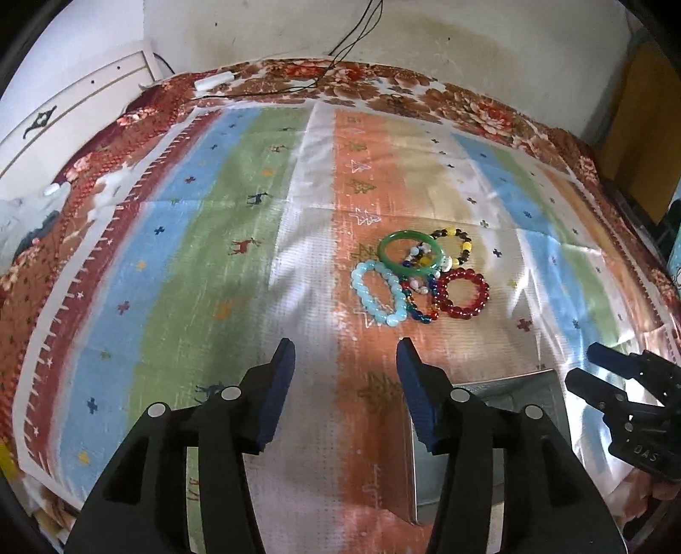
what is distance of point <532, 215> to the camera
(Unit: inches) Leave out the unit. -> 16.2
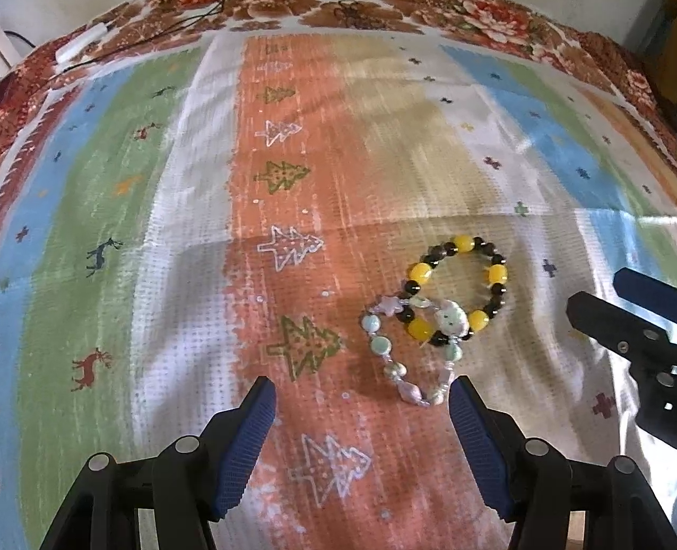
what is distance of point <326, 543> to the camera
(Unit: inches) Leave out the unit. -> 4.8
